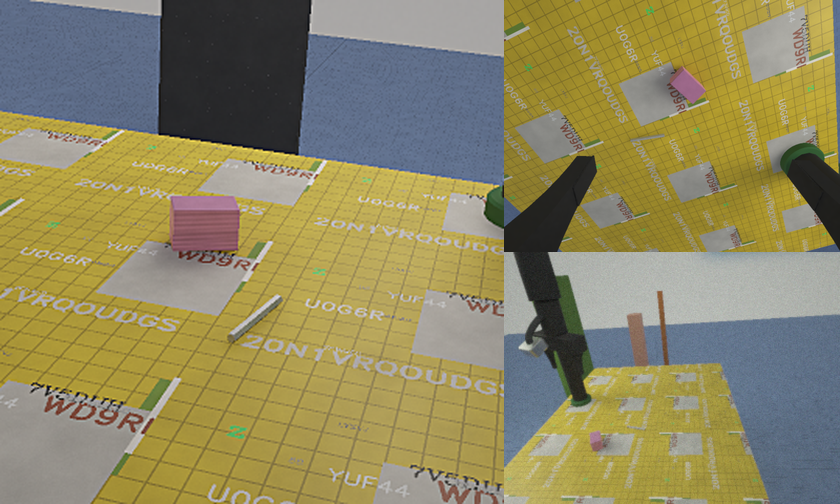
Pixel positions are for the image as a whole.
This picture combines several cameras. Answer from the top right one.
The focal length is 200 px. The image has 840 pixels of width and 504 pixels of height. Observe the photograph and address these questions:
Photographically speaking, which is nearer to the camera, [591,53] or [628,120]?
[591,53]

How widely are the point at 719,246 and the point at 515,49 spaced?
690mm

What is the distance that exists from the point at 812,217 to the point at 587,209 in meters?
0.606

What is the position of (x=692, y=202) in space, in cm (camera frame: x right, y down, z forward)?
(5.2, 19.8, 52.1)

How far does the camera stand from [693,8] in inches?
12.97

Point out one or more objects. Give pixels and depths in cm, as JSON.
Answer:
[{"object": "block", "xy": [687, 85], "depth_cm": 34.7}]

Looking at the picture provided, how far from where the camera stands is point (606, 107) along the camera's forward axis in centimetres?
39.8

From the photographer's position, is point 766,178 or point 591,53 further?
point 766,178

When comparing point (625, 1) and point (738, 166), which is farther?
point (738, 166)

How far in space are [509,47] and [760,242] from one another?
2.514ft

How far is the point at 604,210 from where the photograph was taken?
0.522 m

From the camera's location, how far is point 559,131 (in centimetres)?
41.8

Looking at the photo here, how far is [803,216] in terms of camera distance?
559 mm

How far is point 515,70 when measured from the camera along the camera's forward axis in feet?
1.186

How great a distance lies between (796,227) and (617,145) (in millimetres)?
551

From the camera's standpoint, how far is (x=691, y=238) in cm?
58.4

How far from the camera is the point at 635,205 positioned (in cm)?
51.8

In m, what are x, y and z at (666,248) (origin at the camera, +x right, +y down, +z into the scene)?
(-0.016, 0.362, 0.599)
